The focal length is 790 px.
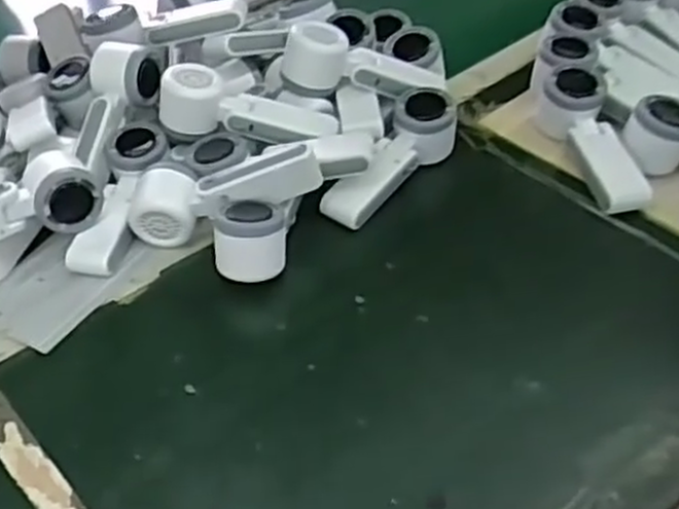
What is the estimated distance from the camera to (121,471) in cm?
52.2

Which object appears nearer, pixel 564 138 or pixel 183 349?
pixel 183 349

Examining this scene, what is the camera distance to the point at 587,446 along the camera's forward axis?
0.56m

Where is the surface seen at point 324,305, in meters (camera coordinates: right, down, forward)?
(-0.013, 0.042, 0.642)

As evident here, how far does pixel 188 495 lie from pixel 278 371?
11.7 centimetres

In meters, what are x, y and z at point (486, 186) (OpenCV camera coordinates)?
(0.135, -0.062, 0.751)

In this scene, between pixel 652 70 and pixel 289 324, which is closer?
pixel 289 324

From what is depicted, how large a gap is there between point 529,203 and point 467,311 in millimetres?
149

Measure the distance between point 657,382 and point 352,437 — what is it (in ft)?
0.76

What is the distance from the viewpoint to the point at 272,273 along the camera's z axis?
0.65 m

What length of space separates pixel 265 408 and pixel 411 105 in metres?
0.34

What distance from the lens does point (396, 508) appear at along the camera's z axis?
507 millimetres

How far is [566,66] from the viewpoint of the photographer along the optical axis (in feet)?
2.55

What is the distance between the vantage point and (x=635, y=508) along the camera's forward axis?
0.51 meters

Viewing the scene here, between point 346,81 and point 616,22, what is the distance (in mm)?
323

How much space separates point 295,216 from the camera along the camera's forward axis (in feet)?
2.32

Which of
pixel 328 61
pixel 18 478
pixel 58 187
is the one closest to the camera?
pixel 18 478

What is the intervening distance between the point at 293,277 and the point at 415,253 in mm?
107

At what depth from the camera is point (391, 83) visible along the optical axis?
767 millimetres

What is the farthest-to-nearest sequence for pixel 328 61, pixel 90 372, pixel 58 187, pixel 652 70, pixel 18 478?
pixel 652 70 → pixel 328 61 → pixel 58 187 → pixel 90 372 → pixel 18 478

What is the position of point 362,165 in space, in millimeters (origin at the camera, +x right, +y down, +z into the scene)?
(19, -76, 683)

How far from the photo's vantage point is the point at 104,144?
0.72 m

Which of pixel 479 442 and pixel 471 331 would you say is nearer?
pixel 479 442
